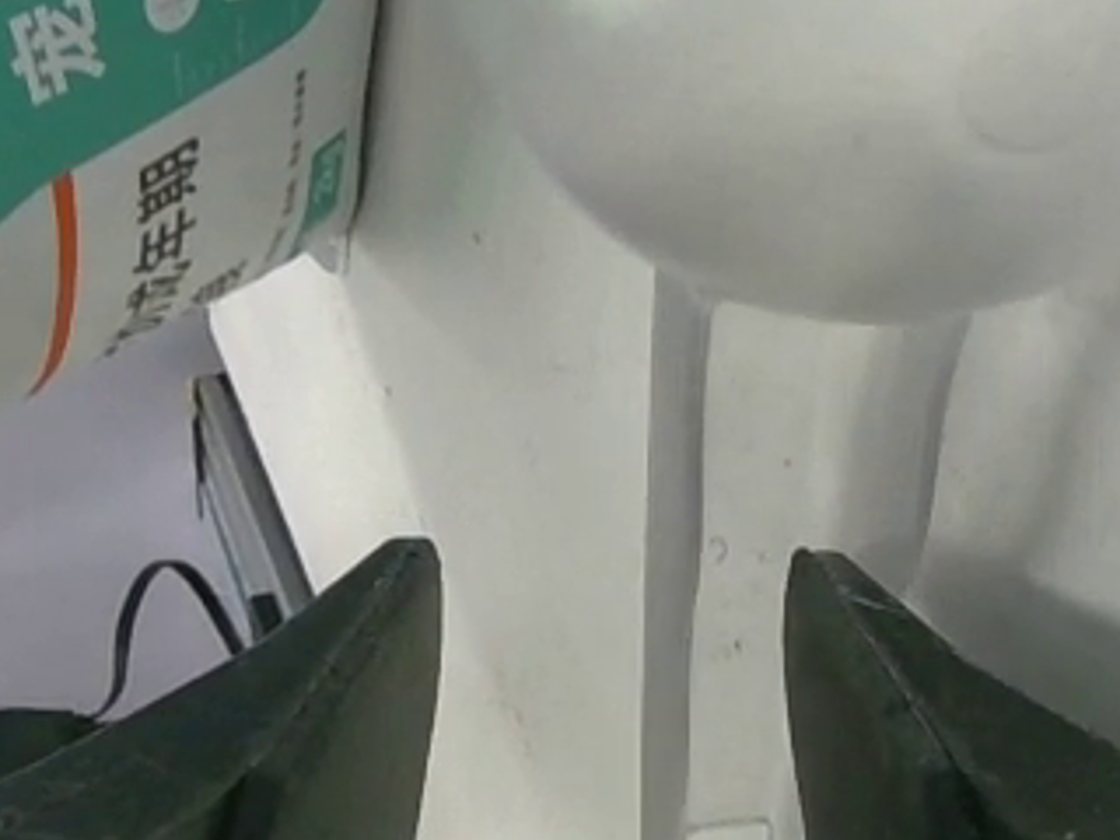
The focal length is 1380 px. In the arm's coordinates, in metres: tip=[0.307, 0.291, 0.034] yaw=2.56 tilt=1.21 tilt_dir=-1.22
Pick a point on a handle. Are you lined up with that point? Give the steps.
Handle: pixel (796, 428)
Spot straight below the gripper: (864, 537)
Gap right in the picture ≈ -0.016 m
Gap up in the picture ≈ 0.008 m
Picture right, in the arm's axes = (cos(yaw), sin(yaw)) = (cos(2.56), sin(2.56)) = (-0.836, 0.549)
Picture up, in the arm's axes = (-sin(yaw), cos(yaw)) = (-0.549, -0.836)
Move = gap right × picture right + gap up × picture up = -0.016 × (-0.836, 0.549) + 0.008 × (-0.549, -0.836) = (0.009, -0.015) m
Goal = tip + move = (0.307, 0.291) + (0.009, -0.015) = (0.316, 0.276) m
Distance to move = √(0.009² + (-0.015)²) = 0.017 m
Lined up (within 0.02 m)? 0.017 < 0.02, so yes
